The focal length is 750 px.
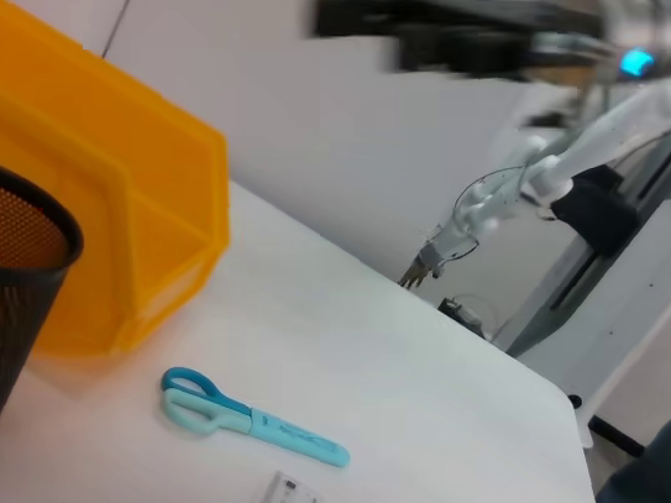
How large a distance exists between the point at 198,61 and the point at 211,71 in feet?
0.057

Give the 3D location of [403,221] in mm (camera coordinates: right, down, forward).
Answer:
(73, -32, 813)

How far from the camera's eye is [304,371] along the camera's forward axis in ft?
1.720

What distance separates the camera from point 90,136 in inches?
18.45

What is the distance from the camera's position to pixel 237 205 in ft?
2.415

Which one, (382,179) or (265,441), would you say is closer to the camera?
(265,441)

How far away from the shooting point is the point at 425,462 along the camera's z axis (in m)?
0.505

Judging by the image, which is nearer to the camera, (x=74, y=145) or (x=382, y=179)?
(x=74, y=145)

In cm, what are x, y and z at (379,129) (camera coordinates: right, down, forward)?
(4.6, -12.6, 78.3)

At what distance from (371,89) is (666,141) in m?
1.379

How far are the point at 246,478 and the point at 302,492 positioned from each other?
33 millimetres

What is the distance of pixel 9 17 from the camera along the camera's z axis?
0.462 metres

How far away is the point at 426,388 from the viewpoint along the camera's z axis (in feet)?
1.986

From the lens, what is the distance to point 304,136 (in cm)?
79.6

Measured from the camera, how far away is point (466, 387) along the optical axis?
2.134 feet

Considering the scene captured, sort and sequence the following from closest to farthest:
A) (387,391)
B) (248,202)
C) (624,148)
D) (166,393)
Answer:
(166,393) → (387,391) → (248,202) → (624,148)

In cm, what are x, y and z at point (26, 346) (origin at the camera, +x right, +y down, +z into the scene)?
(-12.2, 3.8, 29.5)

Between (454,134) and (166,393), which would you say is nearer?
(166,393)

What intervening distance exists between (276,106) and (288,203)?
0.104 m

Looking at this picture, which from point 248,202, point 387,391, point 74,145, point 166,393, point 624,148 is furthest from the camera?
point 624,148

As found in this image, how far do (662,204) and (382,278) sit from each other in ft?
4.440

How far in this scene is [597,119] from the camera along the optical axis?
6.087ft

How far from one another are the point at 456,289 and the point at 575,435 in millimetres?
1770
